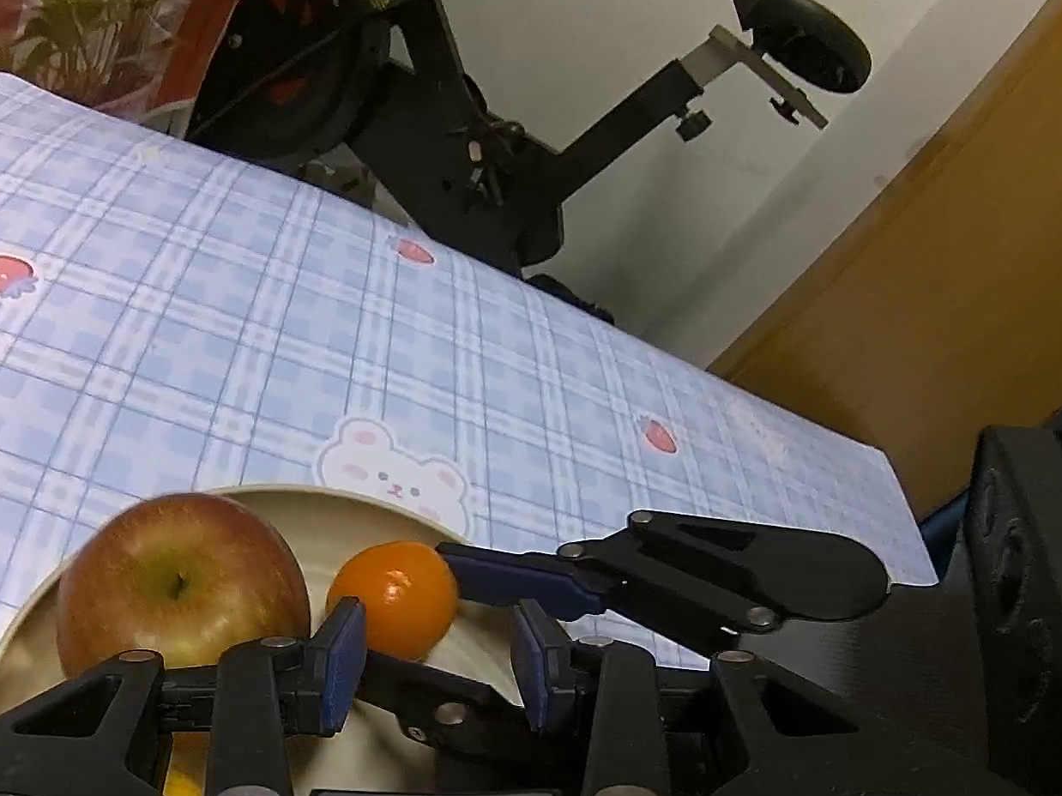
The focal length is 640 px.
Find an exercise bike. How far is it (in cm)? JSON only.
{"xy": [475, 105], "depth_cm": 86.4}
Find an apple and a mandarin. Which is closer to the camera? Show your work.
Apple: at (184, 590), depth ≈ 11.7 cm
Mandarin: at (395, 596), depth ≈ 16.6 cm
Comparison: 11.7 < 16.6
Closer to the camera: apple
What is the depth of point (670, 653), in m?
0.247
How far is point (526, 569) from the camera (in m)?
0.191
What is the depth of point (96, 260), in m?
0.227
